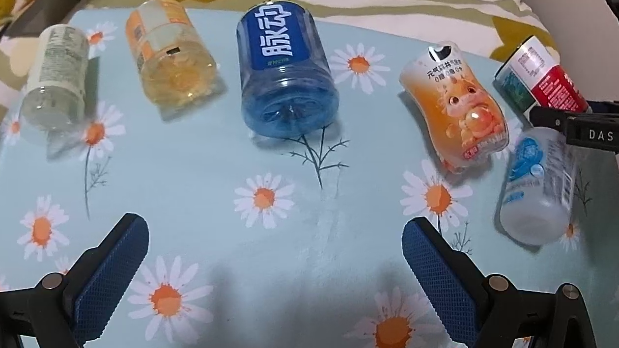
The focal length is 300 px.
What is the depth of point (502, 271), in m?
0.166
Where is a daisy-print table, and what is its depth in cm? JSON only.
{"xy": [199, 204], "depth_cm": 20.5}
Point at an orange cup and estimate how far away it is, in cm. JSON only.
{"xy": [459, 111], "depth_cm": 17.3}
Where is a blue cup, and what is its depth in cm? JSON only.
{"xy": [283, 71], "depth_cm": 18.1}
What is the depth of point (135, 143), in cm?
22.9
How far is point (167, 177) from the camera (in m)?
0.215
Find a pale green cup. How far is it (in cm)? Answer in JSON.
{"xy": [58, 76], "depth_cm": 20.1}
